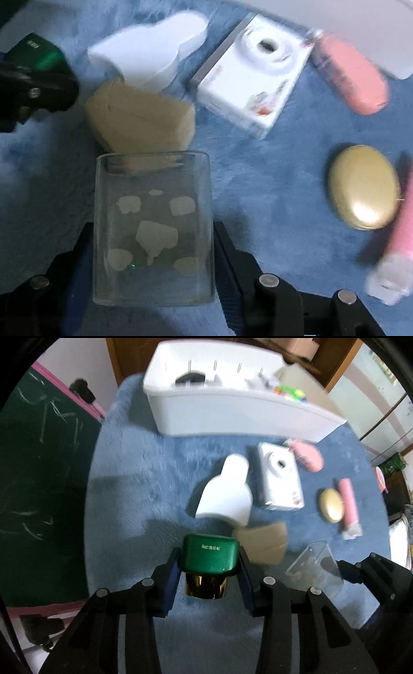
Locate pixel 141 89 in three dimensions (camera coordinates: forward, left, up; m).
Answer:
(0.148, 0.036, 0.045)

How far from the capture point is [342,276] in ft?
0.471

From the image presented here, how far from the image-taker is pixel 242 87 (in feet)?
0.532

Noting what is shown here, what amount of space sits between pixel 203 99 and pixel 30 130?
4.76 inches

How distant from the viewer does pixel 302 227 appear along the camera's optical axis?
152 mm

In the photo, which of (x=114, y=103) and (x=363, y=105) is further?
(x=363, y=105)

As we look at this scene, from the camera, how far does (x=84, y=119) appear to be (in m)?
0.164

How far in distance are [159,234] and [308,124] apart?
0.412ft

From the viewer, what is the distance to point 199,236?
106 mm

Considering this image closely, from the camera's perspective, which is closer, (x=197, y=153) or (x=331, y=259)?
(x=197, y=153)

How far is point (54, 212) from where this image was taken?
142 millimetres

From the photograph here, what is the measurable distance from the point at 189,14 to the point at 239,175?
4.95 inches

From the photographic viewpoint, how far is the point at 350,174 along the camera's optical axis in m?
0.152

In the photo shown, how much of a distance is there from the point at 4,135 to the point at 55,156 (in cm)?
5.1

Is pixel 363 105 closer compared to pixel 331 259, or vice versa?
pixel 331 259

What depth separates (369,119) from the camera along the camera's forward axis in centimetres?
18.4

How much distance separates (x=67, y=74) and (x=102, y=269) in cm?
10.1

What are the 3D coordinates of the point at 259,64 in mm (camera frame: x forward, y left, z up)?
(166, -36, 65)

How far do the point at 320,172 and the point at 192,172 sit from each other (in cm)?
9.6

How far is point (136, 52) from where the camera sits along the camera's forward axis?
16.6 cm

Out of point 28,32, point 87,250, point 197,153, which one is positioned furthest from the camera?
point 28,32

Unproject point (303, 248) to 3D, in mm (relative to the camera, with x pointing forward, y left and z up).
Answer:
(148, -58, -47)

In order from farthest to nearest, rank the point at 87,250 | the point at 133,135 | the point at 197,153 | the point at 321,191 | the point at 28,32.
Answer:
the point at 28,32, the point at 321,191, the point at 133,135, the point at 197,153, the point at 87,250
